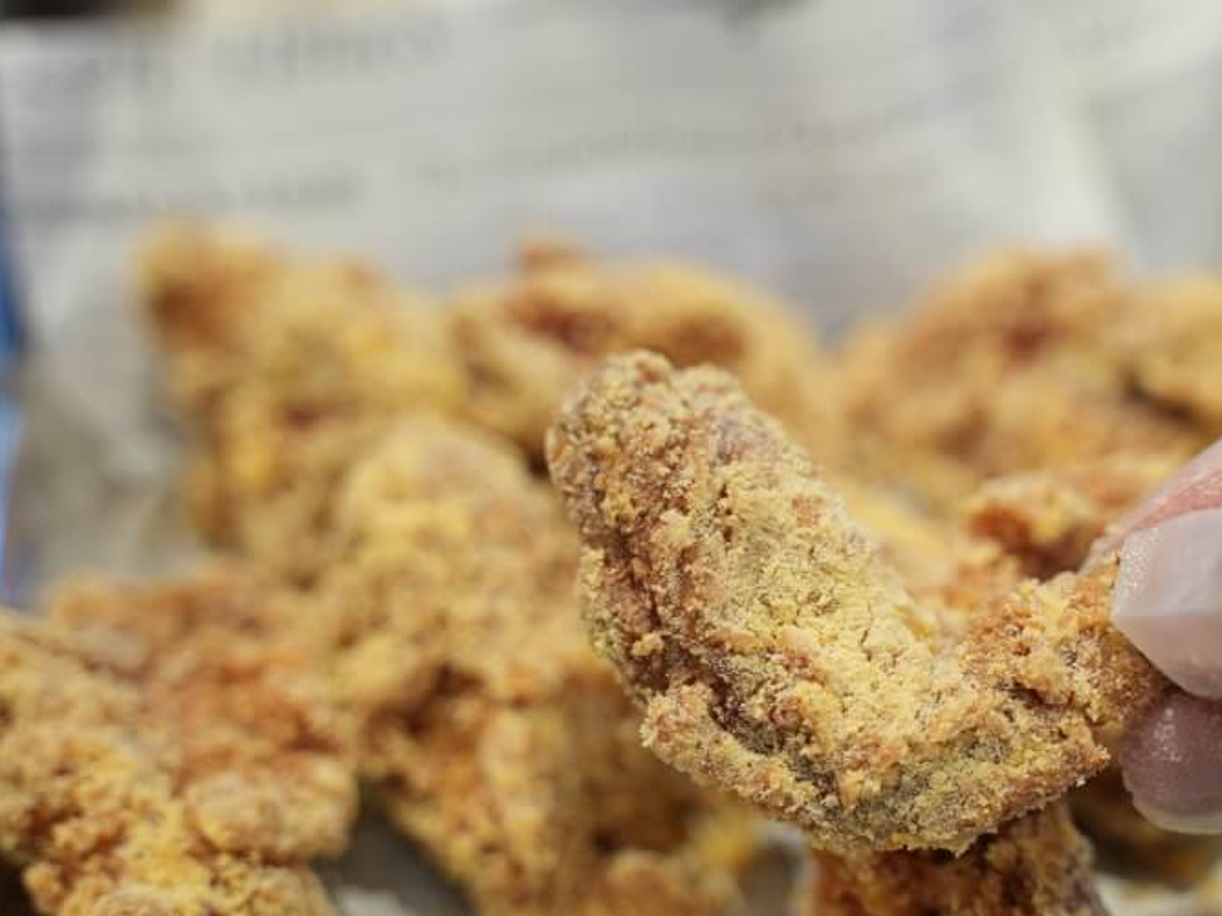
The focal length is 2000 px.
Q1. From where this photo was taken, how far away is the chicken piece held by hand @ column 818, row 629 in centimetres?
A1. 23 cm

